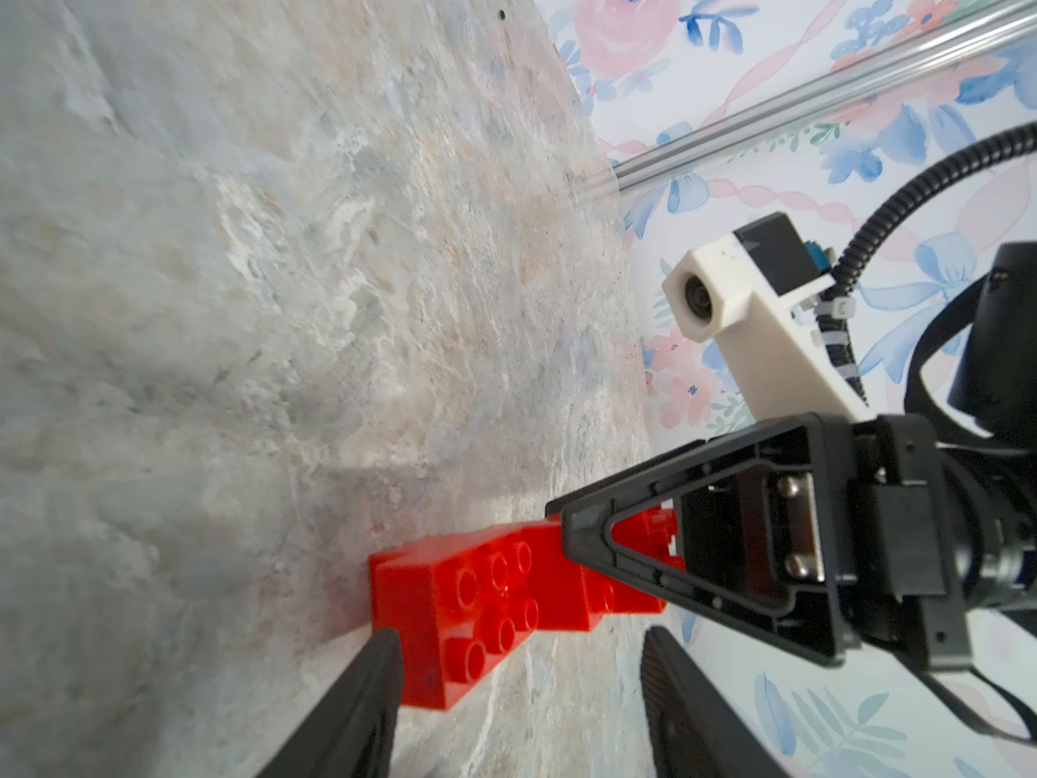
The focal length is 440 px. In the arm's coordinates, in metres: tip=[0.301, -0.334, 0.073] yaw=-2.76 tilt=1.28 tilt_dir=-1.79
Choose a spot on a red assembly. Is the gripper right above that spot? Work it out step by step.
Red assembly: at (465, 592)
Spot straight below the gripper: (442, 640)
Offset right in the image ≈ 0.006 m
Offset up in the image ≈ 0.010 m
Image right, in the arm's axes = (cos(yaw), sin(yaw)) = (cos(-2.76), sin(-2.76)) = (-0.928, -0.372)
Image up, in the arm's axes = (-sin(yaw), cos(yaw)) = (0.372, -0.928)
Move = offset right × image right + offset up × image up = 0.006 × (-0.928, -0.372) + 0.010 × (0.372, -0.928) = (-0.002, -0.012) m
Goal = tip + move = (0.301, -0.334) + (-0.002, -0.012) = (0.299, -0.346) m
Distance to move = √((-0.002)² + (-0.012)²) = 0.012 m
Lined up (within 0.02 m)? 0.012 < 0.02, so yes
